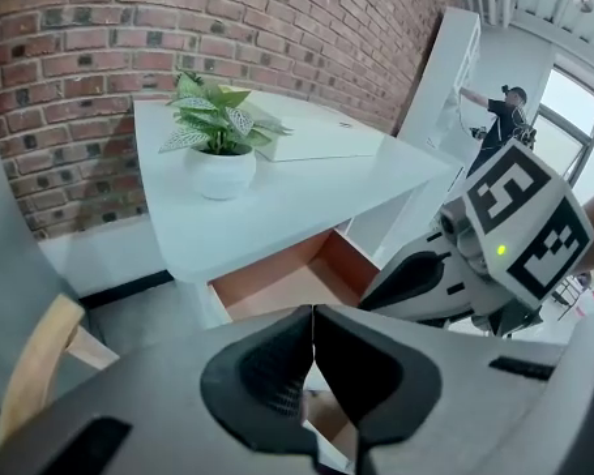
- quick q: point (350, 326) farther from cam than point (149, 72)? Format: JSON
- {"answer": false}
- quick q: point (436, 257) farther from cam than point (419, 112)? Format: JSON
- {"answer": false}
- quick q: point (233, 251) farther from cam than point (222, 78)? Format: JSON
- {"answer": false}
